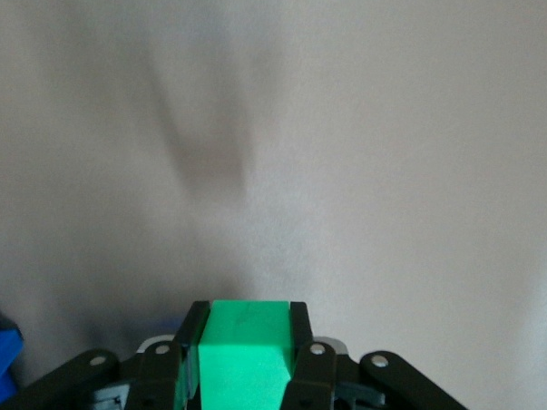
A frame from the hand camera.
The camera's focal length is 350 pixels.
The scene depth at pixel (x=449, y=378) is 12.8 inches.
The estimated depth of the green cube @ (x=246, y=355) from the camera is 4.9 inches.
Of pixel (x=333, y=222) and pixel (x=533, y=361), the one farther from the camera is pixel (x=533, y=361).
A straight line from pixel (x=508, y=328) to the green cube @ (x=246, y=355) would be 11.4 inches long.
